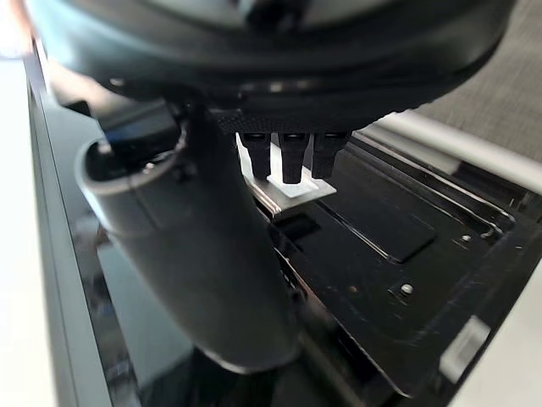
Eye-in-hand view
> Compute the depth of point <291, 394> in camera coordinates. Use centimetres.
Looks like 15.4 centimetres.
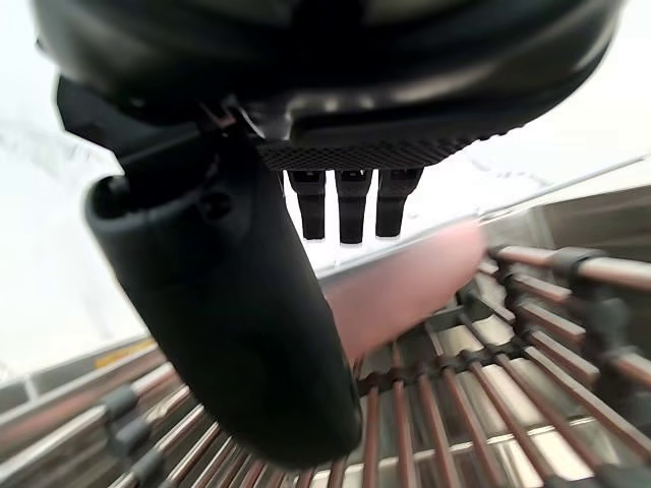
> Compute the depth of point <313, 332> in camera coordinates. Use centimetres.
Looks like 6.8 centimetres.
